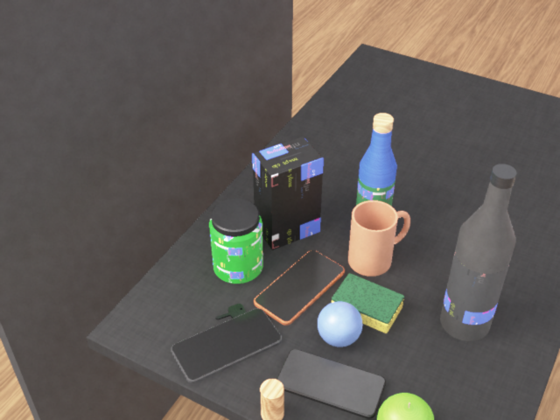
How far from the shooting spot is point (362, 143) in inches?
58.19

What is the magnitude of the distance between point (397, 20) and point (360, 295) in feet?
8.54

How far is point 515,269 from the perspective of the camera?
122.9 cm

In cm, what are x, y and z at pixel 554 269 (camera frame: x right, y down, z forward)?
(45.3, 9.9, 122.8)

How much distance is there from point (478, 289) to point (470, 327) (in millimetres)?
85

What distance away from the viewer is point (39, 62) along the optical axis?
111.9 centimetres

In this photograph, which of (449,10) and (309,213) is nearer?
(309,213)

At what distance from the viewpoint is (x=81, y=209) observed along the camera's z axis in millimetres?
1335

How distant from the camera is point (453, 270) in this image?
1063mm

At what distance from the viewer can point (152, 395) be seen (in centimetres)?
185.0

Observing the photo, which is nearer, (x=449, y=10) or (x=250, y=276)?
(x=250, y=276)

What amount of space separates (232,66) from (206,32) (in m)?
0.15

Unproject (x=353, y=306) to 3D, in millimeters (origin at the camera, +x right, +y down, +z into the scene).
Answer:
(108, 142, 1097)

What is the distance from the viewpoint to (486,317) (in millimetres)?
1087

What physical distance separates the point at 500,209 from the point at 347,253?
1.129 ft

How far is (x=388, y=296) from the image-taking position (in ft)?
3.77

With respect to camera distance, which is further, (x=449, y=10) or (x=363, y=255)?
(x=449, y=10)
